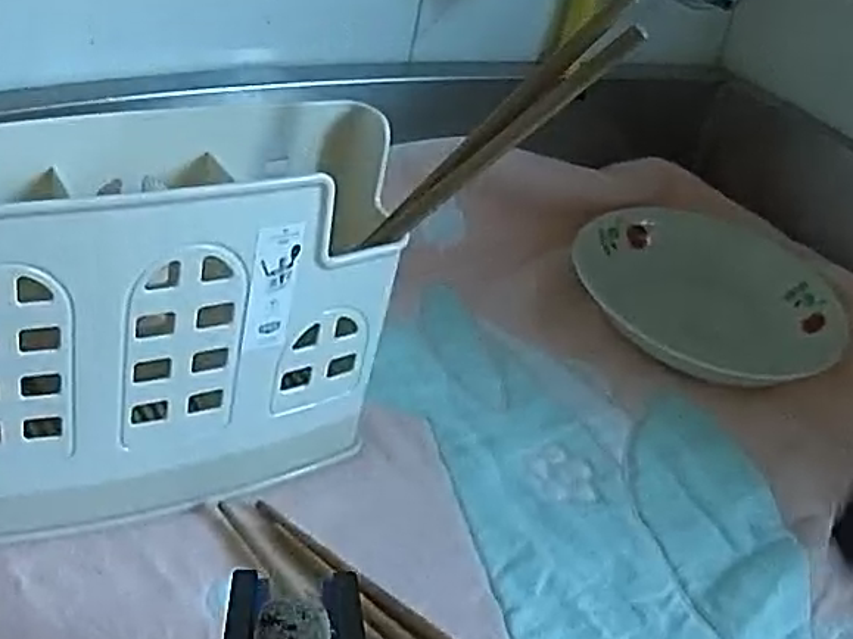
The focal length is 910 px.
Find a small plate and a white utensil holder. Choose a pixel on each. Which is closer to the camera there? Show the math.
Small plate: at (716, 299), depth ≈ 53.9 cm
White utensil holder: at (152, 345), depth ≈ 30.6 cm
Comparison: 30.6 < 53.9
Closer: white utensil holder
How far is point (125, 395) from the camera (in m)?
0.314
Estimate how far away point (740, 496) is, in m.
0.409
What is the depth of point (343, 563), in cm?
34.3
